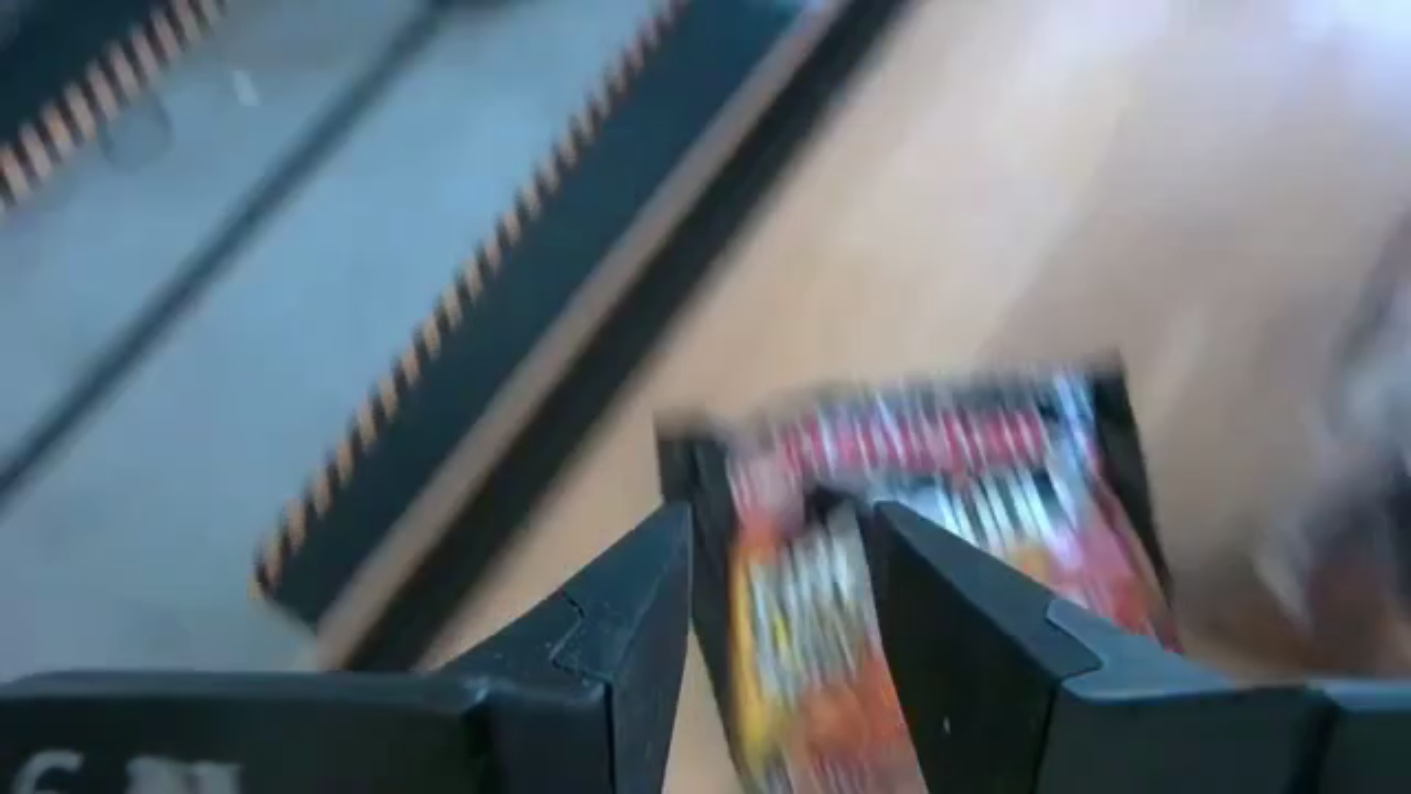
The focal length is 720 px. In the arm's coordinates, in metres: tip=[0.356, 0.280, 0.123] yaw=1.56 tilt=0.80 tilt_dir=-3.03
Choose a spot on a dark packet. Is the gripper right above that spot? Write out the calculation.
Dark packet: pixel (783, 607)
Going straight down, the gripper lands at: (793, 618)
Gap right in the image ≈ -0.002 m
Gap up in the image ≈ 0.003 m
Image right, in the arm's axes = (cos(yaw), sin(yaw)) = (cos(1.56), sin(1.56)) = (0.011, 1.000)
Image up, in the arm's axes = (-sin(yaw), cos(yaw)) = (-1.000, 0.011)
Move = gap right × image right + gap up × image up = -0.002 × (0.011, 1.000) + 0.003 × (-1.000, 0.011) = (-0.003, -0.002) m
New position = tip + move = (0.356, 0.280) + (-0.003, -0.002) = (0.353, 0.278) m
Length of the move = √((-0.003)² + (-0.002)²) = 0.004 m
Lined up (within 0.02 m)? 0.004 < 0.02, so yes
